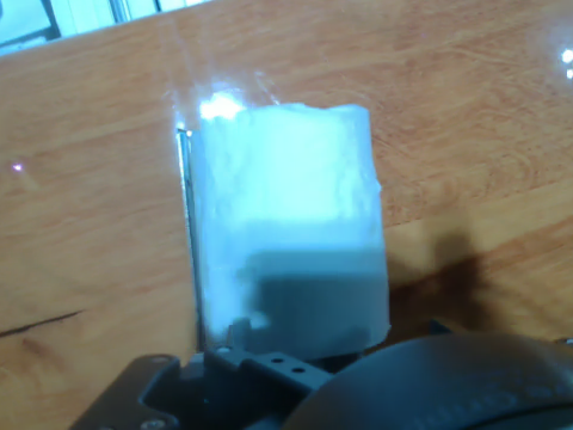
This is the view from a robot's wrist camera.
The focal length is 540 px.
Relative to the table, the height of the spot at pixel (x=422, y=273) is 0.000 m.
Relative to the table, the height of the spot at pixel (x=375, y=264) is 0.097 m.
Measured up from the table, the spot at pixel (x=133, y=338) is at 0.000 m.
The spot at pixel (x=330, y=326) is 0.112 m above the table.
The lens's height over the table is 0.340 m.
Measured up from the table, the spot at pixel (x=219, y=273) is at 0.100 m.
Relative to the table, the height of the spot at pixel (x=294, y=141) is 0.110 m.
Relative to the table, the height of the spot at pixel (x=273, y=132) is 0.110 m.
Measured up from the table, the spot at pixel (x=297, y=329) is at 0.113 m.
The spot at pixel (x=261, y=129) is 0.109 m above the table.
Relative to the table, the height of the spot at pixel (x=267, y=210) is 0.109 m.
